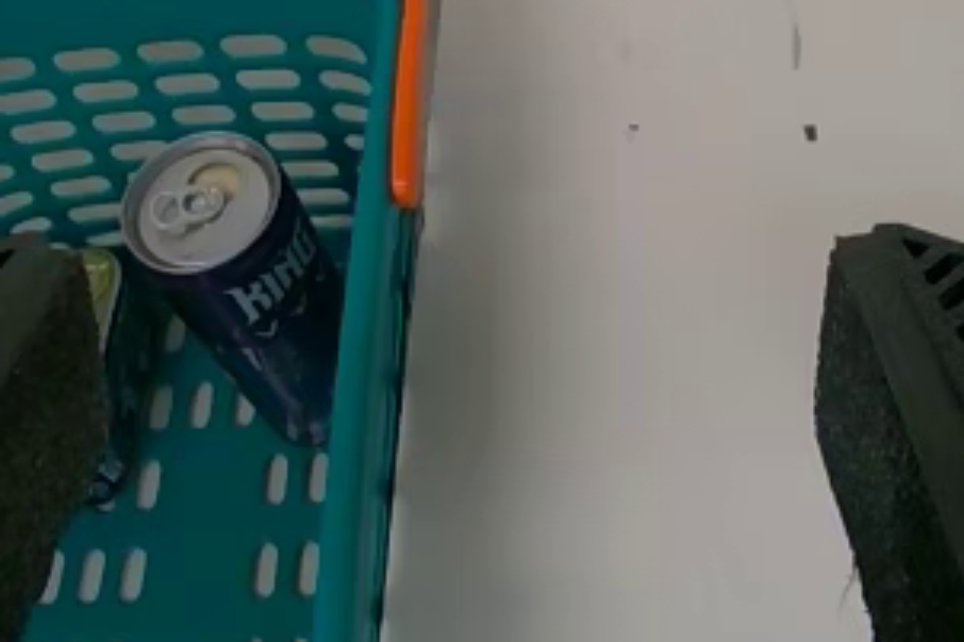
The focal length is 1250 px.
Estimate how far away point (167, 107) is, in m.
0.501
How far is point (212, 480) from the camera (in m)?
0.524
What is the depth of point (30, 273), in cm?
11.0
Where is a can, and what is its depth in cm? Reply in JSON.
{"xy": [218, 234], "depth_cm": 40.4}
